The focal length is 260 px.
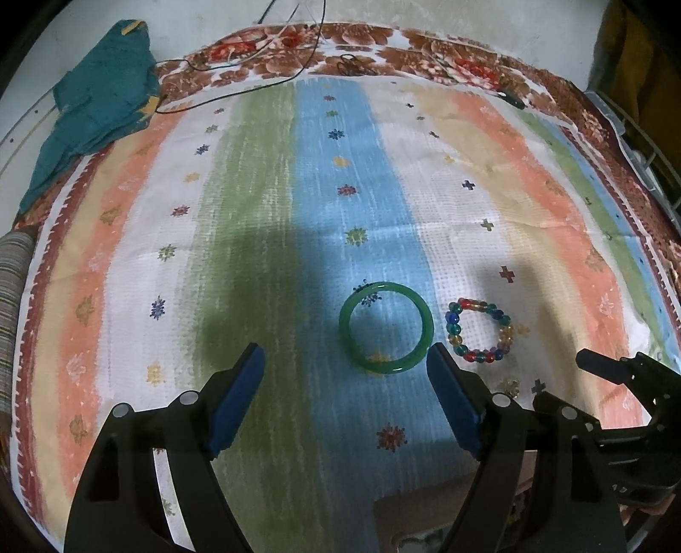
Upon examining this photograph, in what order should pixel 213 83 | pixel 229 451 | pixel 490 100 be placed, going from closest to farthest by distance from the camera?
pixel 229 451 → pixel 213 83 → pixel 490 100

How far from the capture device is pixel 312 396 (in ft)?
0.57

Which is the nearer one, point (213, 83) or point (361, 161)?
point (361, 161)

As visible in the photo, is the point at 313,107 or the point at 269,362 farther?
the point at 313,107

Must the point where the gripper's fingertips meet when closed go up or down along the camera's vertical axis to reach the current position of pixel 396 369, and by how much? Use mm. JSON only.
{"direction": "down", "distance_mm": 32}

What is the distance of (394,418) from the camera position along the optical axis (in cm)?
17.0

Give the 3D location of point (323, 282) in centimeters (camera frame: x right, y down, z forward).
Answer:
(-1.8, 0.1, 21.7)

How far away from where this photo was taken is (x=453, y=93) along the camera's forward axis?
1.384ft

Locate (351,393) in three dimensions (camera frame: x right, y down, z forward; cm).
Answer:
(0.4, 8.1, 17.7)

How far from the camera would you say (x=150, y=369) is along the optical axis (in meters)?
0.17

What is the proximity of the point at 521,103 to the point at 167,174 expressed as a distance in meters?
0.81

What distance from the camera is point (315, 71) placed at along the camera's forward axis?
1.412 ft

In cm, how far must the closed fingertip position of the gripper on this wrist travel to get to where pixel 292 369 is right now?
7.1

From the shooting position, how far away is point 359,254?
22.9 centimetres

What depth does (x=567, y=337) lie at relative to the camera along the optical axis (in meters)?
0.20

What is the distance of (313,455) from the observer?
0.15 m

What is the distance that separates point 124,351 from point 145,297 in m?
0.06

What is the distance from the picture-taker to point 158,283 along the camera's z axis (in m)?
0.20

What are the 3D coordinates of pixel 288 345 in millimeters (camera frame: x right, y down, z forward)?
(-43, 48, 191)

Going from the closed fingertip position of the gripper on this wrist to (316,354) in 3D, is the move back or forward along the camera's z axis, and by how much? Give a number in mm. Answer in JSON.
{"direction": "forward", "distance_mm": 59}

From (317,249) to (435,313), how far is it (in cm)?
11.6

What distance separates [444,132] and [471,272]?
0.25 meters

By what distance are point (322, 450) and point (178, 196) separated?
301mm

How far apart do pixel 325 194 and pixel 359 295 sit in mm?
115

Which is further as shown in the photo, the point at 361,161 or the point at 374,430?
the point at 361,161

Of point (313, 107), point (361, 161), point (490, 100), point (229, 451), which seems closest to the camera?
point (229, 451)

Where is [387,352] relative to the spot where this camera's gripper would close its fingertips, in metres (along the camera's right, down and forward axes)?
(0.032, 0.019, 0.063)
